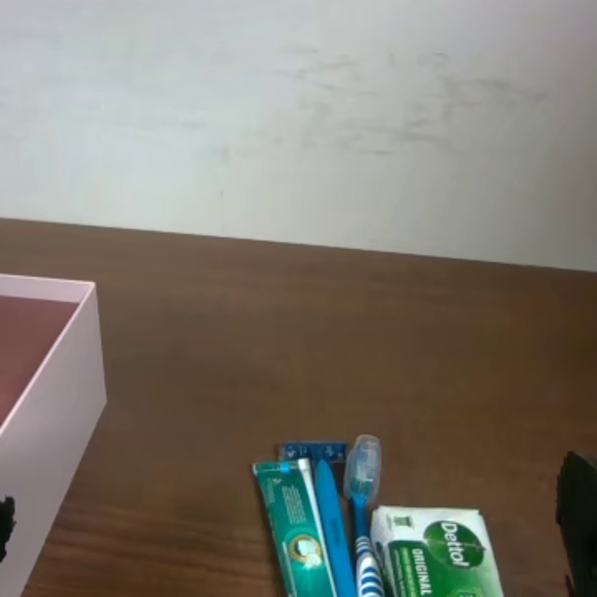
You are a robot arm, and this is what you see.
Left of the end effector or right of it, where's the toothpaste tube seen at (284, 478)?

right

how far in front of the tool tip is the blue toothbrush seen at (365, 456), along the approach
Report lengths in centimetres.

16.9

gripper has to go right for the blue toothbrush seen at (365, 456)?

yes

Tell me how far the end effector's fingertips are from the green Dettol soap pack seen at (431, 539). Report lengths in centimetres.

19.3

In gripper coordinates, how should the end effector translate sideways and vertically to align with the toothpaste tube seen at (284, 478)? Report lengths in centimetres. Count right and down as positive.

1.5, 14.9

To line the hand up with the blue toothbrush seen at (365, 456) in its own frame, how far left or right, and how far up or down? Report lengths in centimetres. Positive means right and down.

6.2, 13.9

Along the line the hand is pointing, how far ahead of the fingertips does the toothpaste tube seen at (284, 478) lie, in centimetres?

16.3

